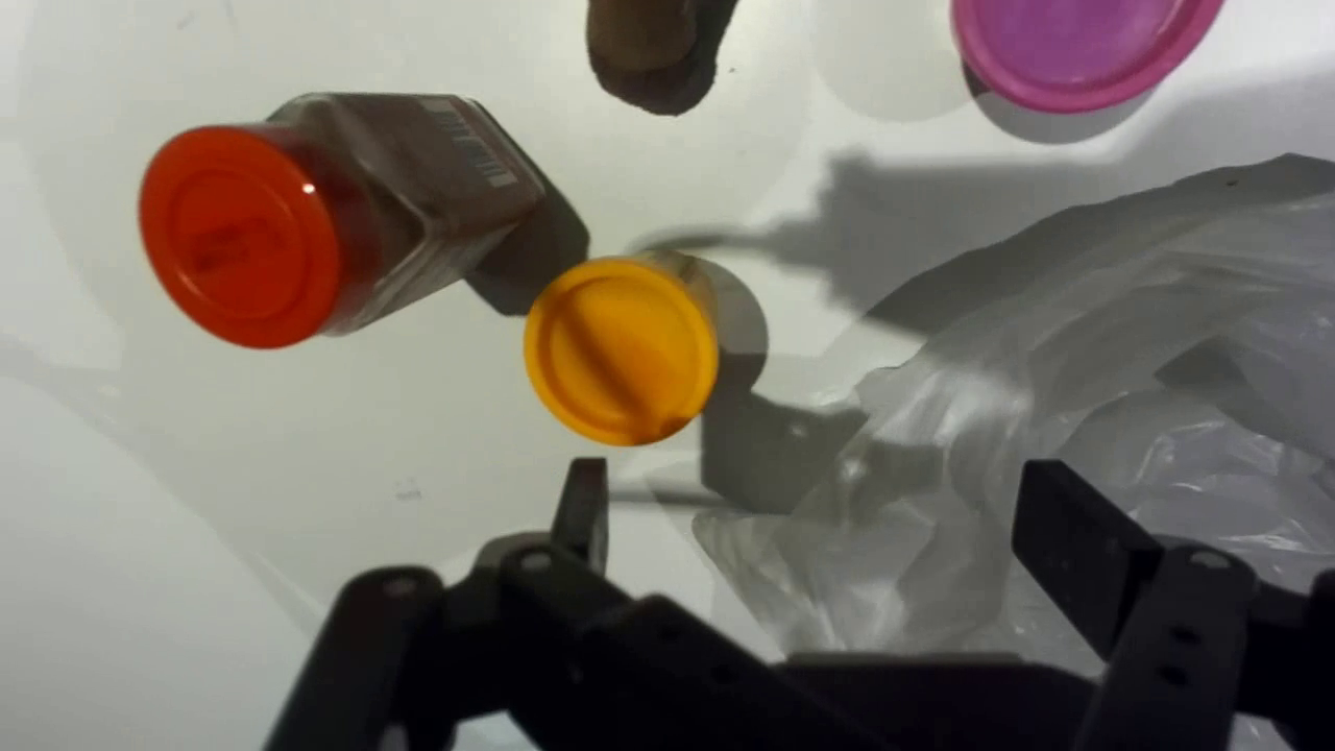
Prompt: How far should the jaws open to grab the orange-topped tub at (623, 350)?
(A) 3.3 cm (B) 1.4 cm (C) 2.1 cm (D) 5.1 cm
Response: D

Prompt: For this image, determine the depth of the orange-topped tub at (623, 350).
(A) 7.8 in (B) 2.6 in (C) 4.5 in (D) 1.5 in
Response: A

